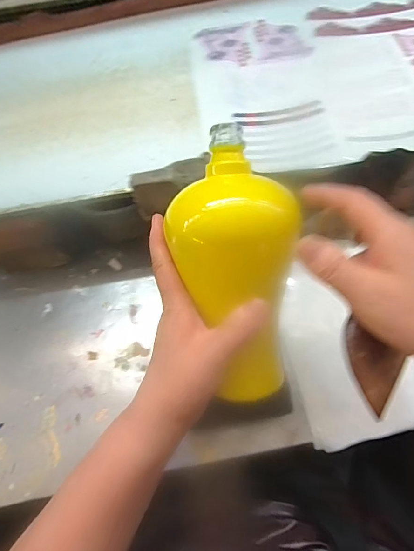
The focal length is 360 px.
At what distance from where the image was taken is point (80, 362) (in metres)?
0.455

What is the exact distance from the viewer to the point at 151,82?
50.2 centimetres

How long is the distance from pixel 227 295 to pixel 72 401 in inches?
10.68

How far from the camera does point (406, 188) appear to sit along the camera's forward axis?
1.544ft

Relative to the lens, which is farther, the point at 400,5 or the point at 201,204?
the point at 400,5

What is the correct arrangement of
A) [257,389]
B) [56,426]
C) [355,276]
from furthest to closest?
1. [56,426]
2. [257,389]
3. [355,276]

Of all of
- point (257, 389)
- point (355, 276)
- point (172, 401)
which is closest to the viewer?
point (355, 276)

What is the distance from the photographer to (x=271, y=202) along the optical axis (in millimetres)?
267

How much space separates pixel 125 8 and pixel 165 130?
0.944 feet

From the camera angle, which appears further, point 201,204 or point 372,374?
point 201,204

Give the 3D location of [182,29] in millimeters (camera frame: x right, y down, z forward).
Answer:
(-37, -374, 552)

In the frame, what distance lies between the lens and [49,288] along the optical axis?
1.689 ft

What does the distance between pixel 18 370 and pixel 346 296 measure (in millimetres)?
418

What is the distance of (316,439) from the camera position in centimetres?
39.4

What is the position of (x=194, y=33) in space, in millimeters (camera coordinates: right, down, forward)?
(-18, -365, 547)

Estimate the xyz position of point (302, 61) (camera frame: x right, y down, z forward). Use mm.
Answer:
(131, -293, 490)

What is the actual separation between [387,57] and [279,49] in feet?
0.481

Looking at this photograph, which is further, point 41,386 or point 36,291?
point 36,291

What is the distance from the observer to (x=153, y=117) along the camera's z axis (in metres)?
0.469

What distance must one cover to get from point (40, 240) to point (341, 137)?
1.333 ft

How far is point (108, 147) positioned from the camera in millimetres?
454

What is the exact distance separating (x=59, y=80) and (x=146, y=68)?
0.128 meters

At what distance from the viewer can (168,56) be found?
0.522 metres
